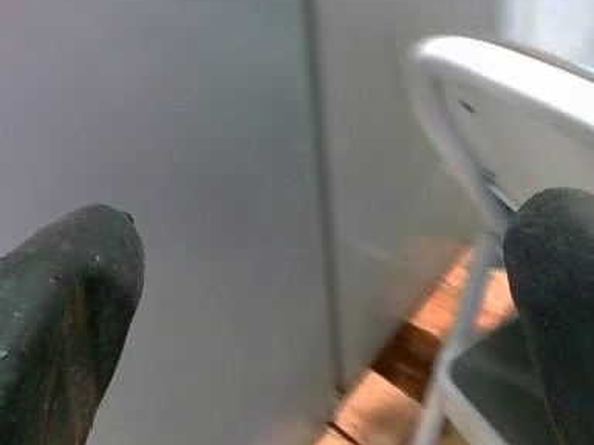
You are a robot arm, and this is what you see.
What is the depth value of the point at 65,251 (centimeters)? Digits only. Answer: 7.8
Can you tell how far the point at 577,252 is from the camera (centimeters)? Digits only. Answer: 8.4
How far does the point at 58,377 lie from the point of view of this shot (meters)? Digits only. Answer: 0.069
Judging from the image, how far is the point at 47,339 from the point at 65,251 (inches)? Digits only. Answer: 0.6
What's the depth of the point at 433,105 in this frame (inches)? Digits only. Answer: 16.6
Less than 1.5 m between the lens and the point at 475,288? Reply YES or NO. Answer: YES
